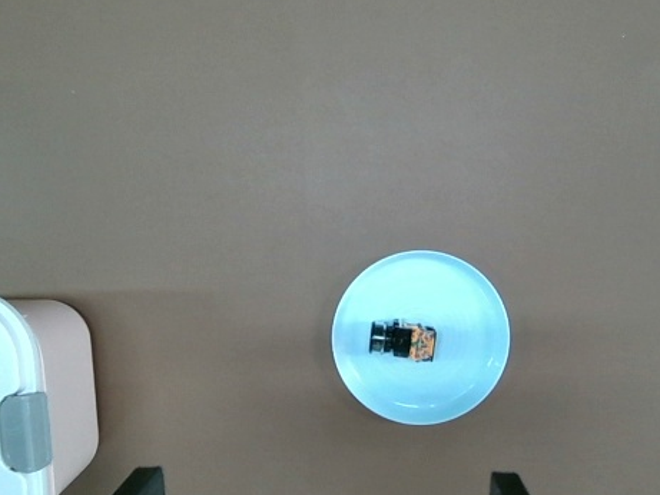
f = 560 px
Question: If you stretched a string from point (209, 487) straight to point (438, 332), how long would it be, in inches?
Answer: 12.1 in

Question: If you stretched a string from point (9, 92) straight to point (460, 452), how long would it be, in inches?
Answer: 24.4 in

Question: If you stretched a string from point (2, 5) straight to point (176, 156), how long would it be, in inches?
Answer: 9.5 in

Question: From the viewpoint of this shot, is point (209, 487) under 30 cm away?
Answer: no

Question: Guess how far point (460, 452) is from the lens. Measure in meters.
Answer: 0.582 m

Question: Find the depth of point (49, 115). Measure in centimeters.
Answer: 61.7 cm

